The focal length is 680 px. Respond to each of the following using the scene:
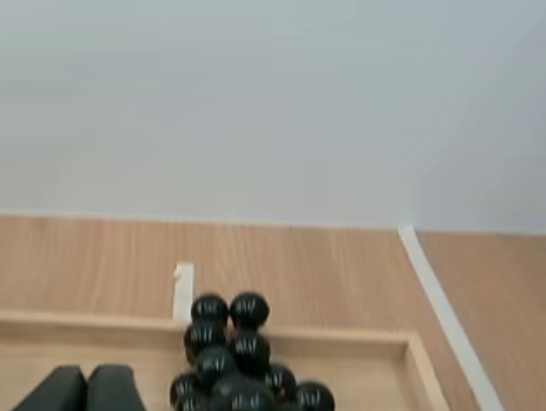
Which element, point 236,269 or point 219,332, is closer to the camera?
point 219,332

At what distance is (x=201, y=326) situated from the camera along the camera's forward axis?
33.5cm

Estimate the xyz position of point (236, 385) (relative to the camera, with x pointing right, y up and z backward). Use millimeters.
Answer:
(-15, -72, -271)

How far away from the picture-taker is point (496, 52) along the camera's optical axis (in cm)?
47.0

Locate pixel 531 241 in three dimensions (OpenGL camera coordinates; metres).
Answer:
(0.187, -0.027, -0.531)

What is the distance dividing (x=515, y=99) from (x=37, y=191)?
0.35 meters

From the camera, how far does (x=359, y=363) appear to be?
0.38 m

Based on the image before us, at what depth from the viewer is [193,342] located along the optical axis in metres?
0.33

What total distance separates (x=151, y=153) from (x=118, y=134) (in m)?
0.03

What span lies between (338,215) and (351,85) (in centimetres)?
10.2

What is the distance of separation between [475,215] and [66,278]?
304 millimetres

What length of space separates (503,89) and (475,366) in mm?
193

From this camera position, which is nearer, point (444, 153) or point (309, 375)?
point (309, 375)

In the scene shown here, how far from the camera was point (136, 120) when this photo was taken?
47.1 cm

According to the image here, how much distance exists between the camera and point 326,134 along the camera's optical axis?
1.603ft

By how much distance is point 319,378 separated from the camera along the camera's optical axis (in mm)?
364

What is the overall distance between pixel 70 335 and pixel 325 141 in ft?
0.75

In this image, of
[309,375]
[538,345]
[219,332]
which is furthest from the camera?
[538,345]

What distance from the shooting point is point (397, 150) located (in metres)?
0.50

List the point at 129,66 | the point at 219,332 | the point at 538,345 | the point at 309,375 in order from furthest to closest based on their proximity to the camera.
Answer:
the point at 129,66 → the point at 538,345 → the point at 309,375 → the point at 219,332

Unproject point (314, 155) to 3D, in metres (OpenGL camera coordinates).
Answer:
(0.028, 0.036, -0.496)

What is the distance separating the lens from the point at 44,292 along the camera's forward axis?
1.371 feet

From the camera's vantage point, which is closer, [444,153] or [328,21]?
[328,21]
